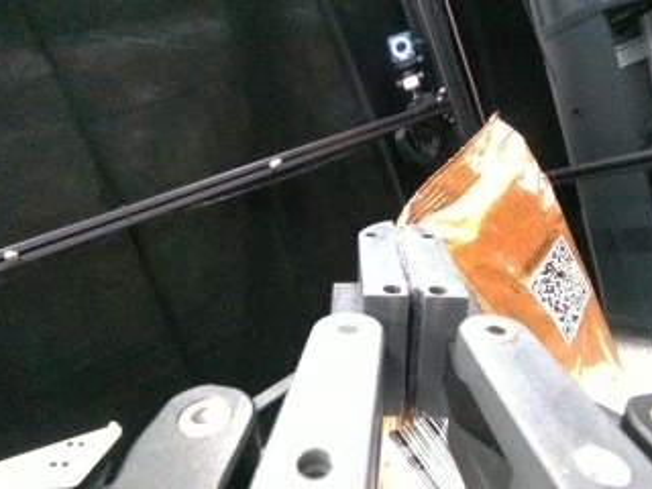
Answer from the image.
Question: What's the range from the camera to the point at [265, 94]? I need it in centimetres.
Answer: 117.9

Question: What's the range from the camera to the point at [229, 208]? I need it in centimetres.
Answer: 111.2

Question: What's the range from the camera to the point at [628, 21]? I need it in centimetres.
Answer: 154.3

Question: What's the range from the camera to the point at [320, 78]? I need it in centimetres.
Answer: 125.0

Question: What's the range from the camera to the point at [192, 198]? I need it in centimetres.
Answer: 105.3

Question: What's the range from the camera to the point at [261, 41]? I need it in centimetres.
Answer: 118.0

